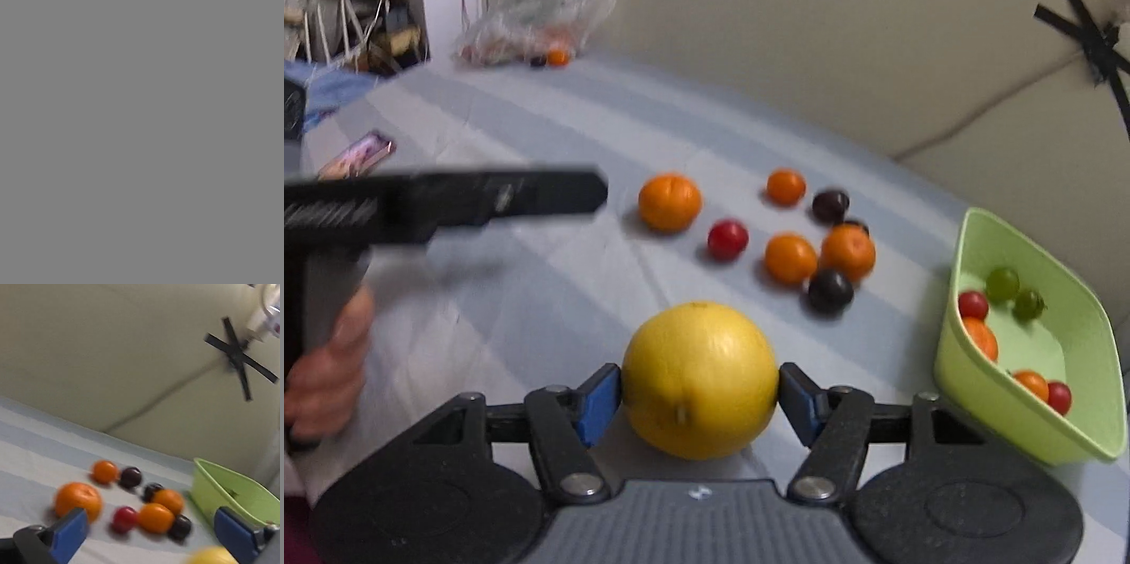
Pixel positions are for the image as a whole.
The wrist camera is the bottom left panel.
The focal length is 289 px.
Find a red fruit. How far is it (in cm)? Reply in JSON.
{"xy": [124, 519], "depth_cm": 24.6}
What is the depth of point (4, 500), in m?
0.206
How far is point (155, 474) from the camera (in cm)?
44.8
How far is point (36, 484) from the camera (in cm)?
25.0
